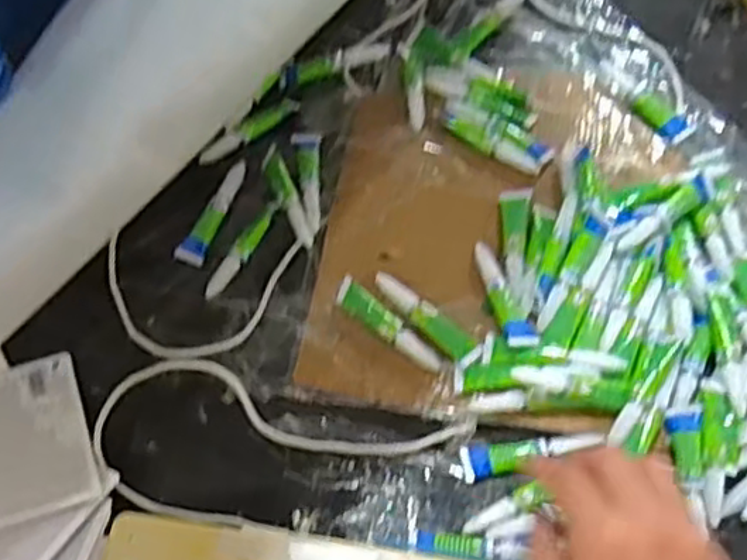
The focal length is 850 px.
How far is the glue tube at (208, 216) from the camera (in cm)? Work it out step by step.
Endpoints: (241, 160), (188, 265)
Actual size ≈ 8.2 cm
Size in the image = √((241 − 188)² + (265 − 160)²) = 118 px
Depth = focal length × actual size ÷ size in the image = 850 × 8.2 ÷ 118 = 59.1 cm
